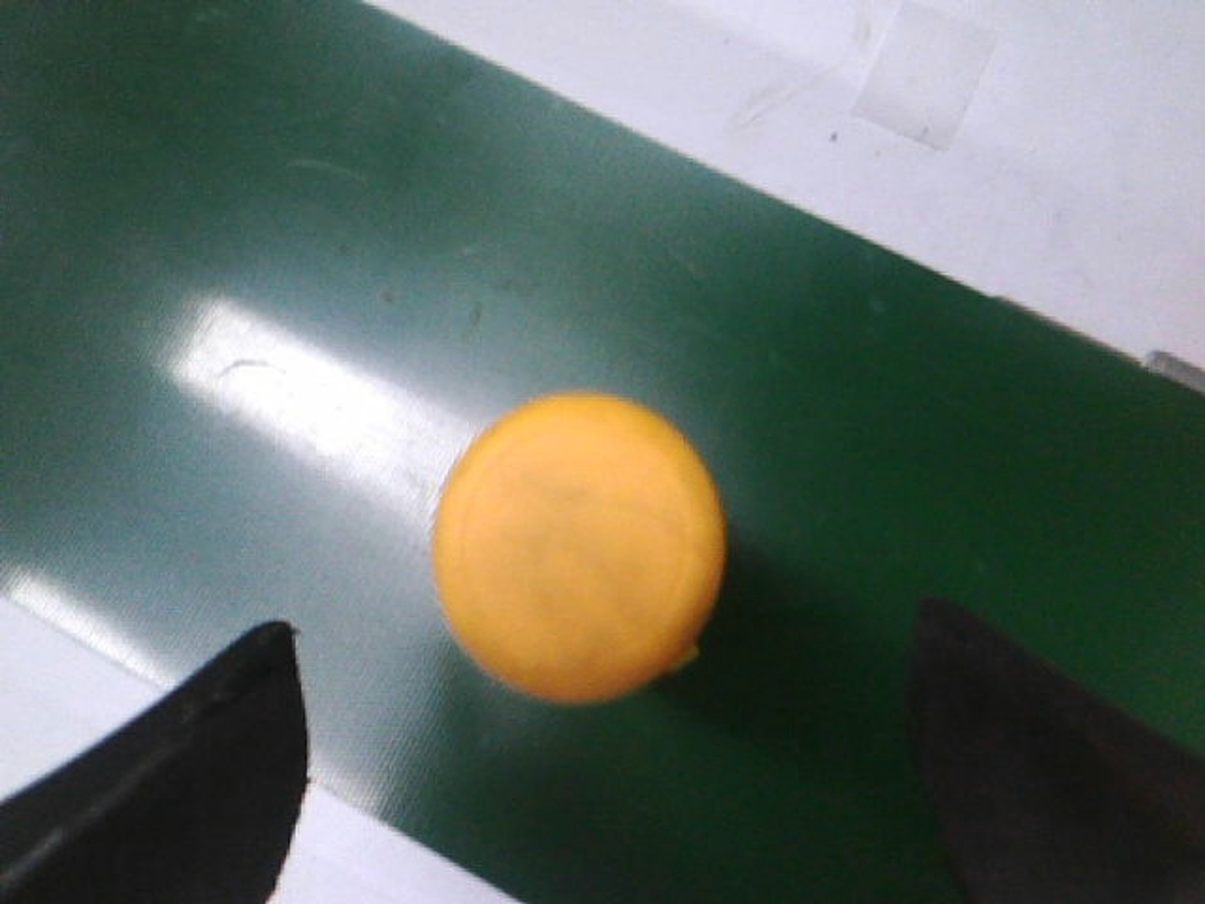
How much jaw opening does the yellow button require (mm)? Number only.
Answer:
37
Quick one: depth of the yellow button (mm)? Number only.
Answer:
115
